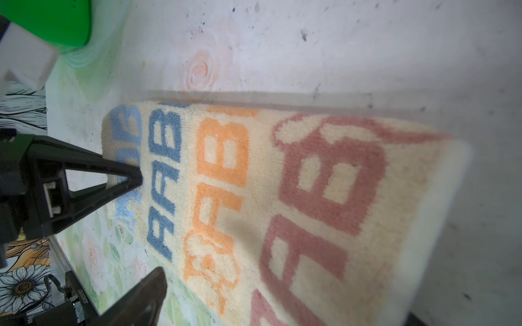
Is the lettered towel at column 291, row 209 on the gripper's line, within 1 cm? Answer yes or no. No
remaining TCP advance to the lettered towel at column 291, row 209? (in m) Around 0.012 m
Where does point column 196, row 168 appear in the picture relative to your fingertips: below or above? Above
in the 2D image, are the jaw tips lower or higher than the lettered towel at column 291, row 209 Lower
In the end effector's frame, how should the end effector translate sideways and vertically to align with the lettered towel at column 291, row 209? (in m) Right: 0.019 m and up: 0.030 m
